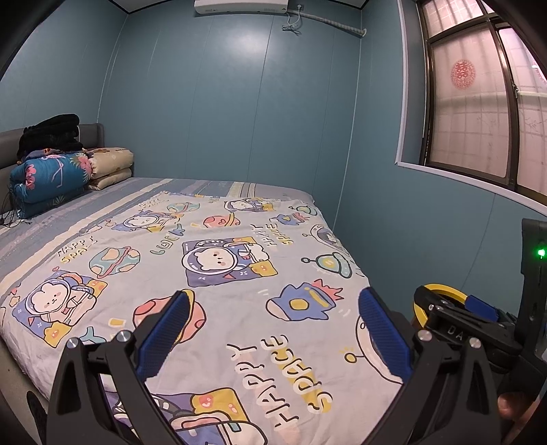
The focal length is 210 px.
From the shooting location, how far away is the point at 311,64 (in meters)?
1.40

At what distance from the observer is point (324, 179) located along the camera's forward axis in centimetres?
180.6

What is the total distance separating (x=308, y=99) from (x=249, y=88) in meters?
0.52

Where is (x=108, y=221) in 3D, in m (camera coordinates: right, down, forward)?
(-0.726, -0.048, 0.717)

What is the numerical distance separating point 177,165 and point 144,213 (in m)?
1.06

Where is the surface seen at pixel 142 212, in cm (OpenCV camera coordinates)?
(-63.5, -9.7, 87.0)

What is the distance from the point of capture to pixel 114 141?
1594 mm

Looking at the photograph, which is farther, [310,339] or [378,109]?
[378,109]

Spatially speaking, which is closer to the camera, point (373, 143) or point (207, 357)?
point (207, 357)

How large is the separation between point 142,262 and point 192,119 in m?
1.56

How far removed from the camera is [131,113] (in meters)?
1.50

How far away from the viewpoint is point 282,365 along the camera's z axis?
30.2 cm

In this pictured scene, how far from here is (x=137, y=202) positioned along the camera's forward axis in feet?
3.27

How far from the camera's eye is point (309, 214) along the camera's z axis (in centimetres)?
110.2

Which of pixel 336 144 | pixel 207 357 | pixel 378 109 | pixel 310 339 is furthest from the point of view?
pixel 336 144

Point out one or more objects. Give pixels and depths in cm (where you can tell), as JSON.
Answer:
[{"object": "cartoon space quilt", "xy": [219, 274], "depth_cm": 53.9}, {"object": "window", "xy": [479, 103]}]

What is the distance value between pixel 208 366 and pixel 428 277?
2.726 feet

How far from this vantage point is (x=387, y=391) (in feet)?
0.78
